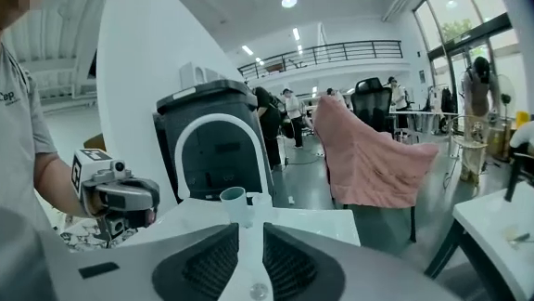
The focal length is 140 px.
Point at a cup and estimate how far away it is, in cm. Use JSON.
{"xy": [235, 204], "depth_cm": 40.1}
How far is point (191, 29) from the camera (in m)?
1.984
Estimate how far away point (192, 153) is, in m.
0.709
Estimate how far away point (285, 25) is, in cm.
405.3
